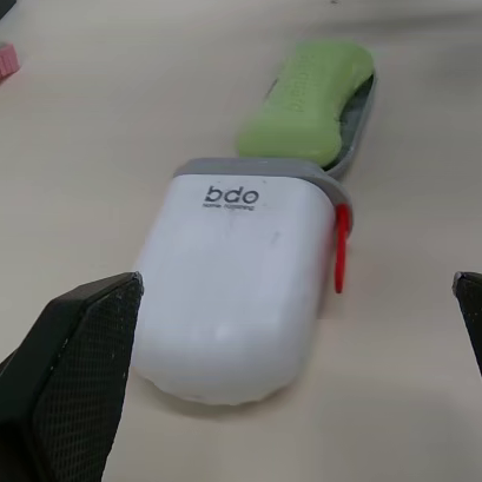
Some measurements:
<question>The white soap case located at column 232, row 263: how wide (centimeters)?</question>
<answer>6.5 centimeters</answer>
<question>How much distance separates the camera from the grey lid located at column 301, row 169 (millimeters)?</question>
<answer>173 millimeters</answer>
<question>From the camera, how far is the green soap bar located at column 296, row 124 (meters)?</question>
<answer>0.204 meters</answer>
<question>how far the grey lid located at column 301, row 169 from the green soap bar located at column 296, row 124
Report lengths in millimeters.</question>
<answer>40 millimeters</answer>
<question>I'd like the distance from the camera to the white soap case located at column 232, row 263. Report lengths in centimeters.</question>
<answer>15.3 centimeters</answer>
